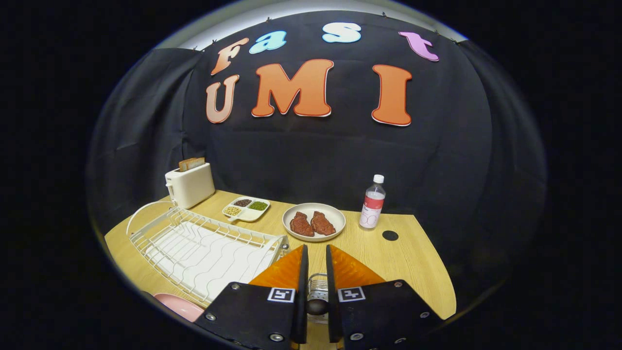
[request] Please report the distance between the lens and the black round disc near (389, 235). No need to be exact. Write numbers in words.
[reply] Forty-one centimetres
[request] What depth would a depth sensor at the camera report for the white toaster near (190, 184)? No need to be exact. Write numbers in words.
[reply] Forty-four centimetres
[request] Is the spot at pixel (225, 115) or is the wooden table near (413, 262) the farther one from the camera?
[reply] The spot at pixel (225, 115)
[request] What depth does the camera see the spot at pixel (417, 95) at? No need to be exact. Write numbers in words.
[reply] Forty-one centimetres
